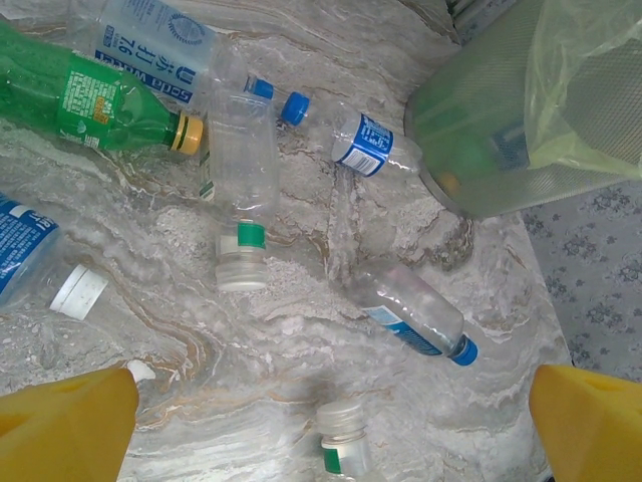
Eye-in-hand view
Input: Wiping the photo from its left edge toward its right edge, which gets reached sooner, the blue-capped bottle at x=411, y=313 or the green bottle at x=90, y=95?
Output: the green bottle
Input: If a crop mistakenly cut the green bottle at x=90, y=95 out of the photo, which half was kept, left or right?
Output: right
